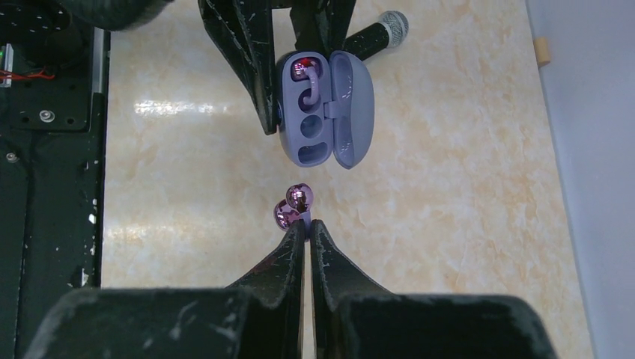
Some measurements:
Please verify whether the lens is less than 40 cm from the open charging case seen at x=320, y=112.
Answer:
yes
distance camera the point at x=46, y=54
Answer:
Approximately 32.7 cm.
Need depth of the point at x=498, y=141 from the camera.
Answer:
That's 54.4 cm.
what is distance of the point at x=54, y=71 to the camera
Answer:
35.2 cm or so.
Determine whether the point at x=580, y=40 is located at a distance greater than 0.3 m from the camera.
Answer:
yes
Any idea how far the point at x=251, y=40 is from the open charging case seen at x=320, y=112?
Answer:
Roughly 4.9 cm.
